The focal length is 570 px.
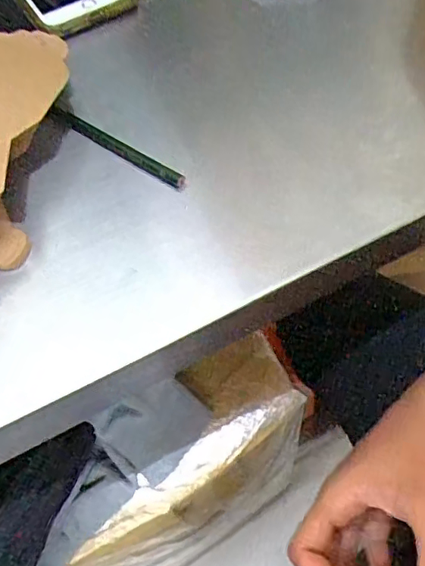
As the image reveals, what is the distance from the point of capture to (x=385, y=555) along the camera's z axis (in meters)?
0.389

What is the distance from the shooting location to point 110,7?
0.419 meters

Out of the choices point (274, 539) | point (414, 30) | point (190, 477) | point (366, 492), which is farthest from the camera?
point (274, 539)

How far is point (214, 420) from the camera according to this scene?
0.554 m

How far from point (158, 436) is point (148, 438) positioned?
0.010 metres

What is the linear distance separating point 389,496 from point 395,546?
0.264 feet

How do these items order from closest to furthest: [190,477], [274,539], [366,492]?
[366,492], [190,477], [274,539]

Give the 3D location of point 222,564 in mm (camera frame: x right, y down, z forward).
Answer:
(17, 478, 973)

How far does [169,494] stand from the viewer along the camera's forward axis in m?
0.535

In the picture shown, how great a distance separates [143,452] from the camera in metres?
0.529

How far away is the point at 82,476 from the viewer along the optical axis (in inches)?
19.98

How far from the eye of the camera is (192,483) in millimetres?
539

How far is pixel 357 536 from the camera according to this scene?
1.294 feet

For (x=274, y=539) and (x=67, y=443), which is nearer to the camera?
(x=67, y=443)

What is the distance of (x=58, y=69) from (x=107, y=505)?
1.246ft

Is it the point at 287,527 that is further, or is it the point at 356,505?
the point at 287,527

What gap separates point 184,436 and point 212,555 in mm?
537

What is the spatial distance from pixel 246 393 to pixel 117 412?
127 mm

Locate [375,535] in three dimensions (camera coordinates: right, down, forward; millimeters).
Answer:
(111, 173, 391)

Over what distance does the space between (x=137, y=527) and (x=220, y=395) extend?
142mm

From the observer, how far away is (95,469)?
512 millimetres

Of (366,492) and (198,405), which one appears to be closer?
(366,492)

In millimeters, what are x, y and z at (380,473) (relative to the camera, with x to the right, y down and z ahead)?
(100, 114, 341)
